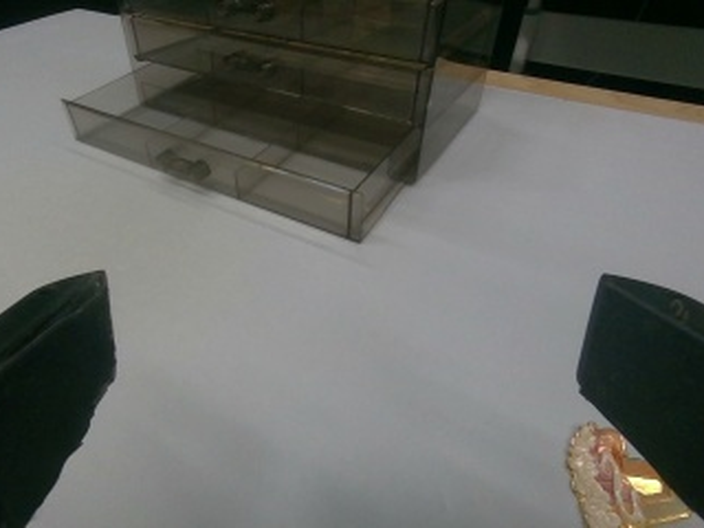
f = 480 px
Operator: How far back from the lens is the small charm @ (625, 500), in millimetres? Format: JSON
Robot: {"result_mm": 146}
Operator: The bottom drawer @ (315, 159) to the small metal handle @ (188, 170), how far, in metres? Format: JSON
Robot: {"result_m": 0.084}
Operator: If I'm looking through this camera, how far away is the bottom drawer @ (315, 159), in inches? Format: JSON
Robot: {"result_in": 12.4}
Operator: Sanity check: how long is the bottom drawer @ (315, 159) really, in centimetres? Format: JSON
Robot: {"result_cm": 22.9}
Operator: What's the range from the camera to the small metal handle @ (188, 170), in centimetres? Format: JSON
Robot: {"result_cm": 28.1}
